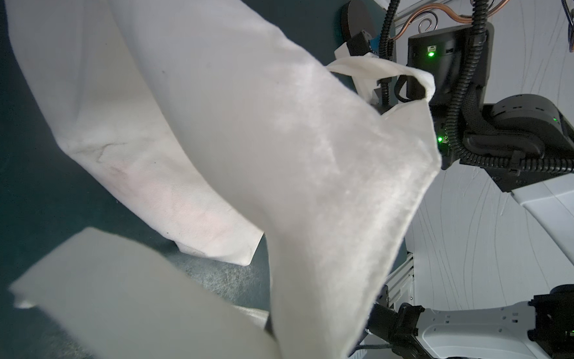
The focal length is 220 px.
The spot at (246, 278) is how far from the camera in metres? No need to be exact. ~0.32 m.
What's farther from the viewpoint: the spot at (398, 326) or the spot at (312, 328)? The spot at (398, 326).
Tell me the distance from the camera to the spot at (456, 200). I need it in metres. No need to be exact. ~0.63 m.
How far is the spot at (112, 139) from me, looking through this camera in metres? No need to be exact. ~0.21 m.
